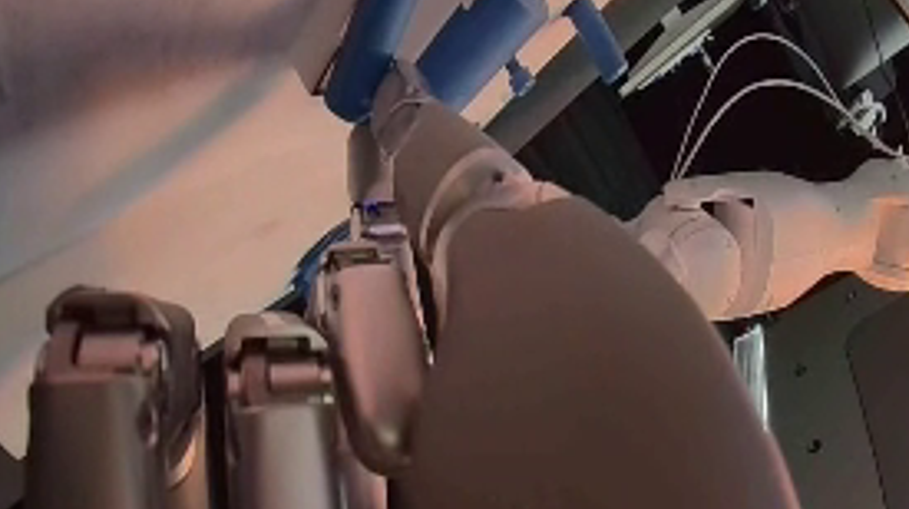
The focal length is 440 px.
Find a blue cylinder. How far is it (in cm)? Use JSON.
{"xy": [484, 38], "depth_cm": 12.9}
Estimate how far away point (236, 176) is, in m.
0.155
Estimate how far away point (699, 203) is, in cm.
37.1
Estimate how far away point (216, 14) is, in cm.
8.7
